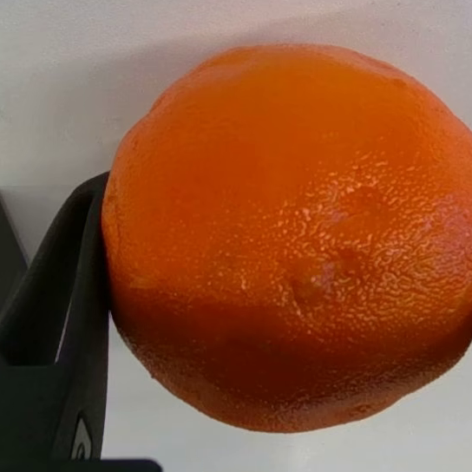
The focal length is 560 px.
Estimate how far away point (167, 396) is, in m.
0.196
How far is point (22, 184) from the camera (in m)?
0.150
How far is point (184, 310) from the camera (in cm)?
8.4
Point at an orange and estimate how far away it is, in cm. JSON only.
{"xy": [299, 236], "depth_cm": 7.9}
